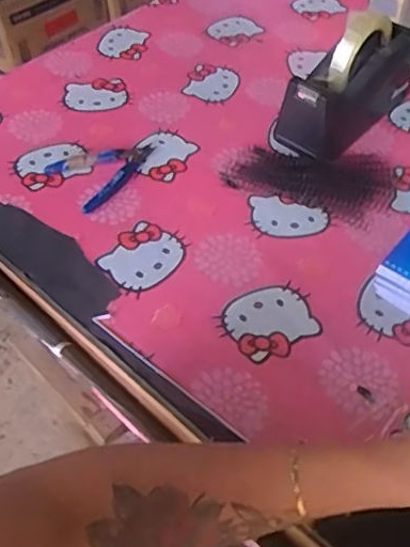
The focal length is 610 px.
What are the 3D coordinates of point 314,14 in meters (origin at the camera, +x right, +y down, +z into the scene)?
(0.178, -0.421, 0.951)

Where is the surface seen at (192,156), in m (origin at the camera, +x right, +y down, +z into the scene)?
(-0.015, -0.141, 0.731)

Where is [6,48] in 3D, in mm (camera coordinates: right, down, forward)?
(-702, -796, 2132)

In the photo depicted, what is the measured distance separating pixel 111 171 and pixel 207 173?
11.0cm

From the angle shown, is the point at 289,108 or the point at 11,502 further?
the point at 289,108

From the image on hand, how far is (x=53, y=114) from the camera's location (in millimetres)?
776

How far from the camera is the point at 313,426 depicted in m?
0.519

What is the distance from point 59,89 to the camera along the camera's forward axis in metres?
0.814

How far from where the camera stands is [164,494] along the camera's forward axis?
39.5 cm

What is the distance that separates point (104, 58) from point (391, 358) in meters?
0.598

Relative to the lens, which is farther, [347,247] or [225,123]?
[225,123]

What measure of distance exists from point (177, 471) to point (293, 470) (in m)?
0.072

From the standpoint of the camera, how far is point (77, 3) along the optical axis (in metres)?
2.206

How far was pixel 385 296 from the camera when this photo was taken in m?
0.596

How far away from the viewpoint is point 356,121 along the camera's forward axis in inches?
27.85

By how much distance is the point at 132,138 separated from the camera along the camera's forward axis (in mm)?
767

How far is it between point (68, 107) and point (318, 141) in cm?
33.4

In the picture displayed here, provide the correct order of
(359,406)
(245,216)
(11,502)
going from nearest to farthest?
(11,502) < (359,406) < (245,216)

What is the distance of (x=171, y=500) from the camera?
394mm

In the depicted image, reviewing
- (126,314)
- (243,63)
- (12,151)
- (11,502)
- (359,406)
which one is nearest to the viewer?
(11,502)

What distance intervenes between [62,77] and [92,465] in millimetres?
593

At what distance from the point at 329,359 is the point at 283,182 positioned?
22.5 cm

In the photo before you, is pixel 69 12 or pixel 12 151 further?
pixel 69 12
